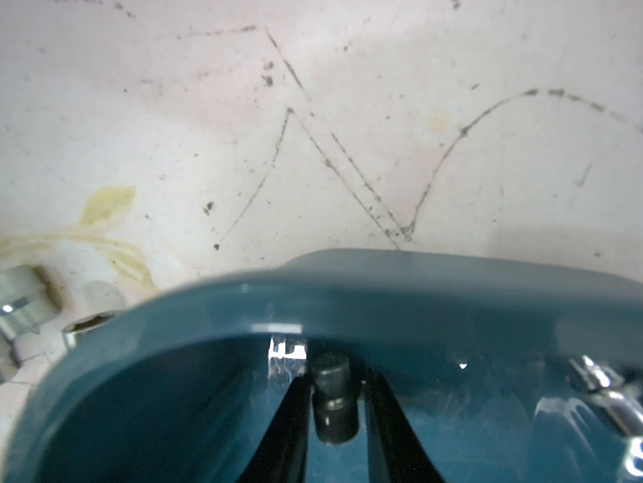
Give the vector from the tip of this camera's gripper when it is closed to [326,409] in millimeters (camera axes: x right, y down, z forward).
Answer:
(-4, -1, -11)

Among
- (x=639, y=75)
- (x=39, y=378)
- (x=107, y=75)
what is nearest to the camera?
(x=639, y=75)

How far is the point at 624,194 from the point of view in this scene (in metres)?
0.076

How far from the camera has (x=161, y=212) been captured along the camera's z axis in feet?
0.348

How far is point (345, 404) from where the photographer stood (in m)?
0.085

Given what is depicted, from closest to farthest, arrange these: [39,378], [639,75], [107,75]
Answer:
[639,75] → [107,75] → [39,378]

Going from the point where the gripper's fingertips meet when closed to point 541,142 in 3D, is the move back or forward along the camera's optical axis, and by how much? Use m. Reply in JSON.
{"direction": "back", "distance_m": 0.018}

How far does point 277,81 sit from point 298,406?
0.306 ft

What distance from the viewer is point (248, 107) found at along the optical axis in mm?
92

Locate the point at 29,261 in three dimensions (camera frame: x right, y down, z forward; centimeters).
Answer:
(-12.5, 0.8, 12.2)

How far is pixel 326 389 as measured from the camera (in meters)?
0.086

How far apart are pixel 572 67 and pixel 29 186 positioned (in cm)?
19.6

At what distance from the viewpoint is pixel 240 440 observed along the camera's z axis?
10.1 centimetres

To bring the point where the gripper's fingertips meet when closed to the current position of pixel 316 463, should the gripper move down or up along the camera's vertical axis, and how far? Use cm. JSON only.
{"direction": "down", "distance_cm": 3.4}

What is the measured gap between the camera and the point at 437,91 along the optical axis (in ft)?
0.265

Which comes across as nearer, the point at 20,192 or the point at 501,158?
the point at 501,158

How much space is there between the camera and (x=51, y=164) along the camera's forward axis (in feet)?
0.364

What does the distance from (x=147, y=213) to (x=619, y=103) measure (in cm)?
15.8

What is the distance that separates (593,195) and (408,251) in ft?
0.187

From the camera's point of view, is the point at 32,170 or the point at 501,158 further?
the point at 32,170

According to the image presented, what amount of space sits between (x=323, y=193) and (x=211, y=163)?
0.042m

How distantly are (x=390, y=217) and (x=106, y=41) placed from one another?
0.114 meters

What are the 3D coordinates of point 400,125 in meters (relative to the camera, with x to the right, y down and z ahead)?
(0.025, -0.034, 0.085)

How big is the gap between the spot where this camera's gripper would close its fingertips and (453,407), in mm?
42

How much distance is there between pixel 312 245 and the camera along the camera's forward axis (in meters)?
0.097

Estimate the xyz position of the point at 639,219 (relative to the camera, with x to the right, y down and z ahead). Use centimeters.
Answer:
(9.6, -0.6, 7.7)

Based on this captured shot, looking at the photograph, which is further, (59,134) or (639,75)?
(59,134)
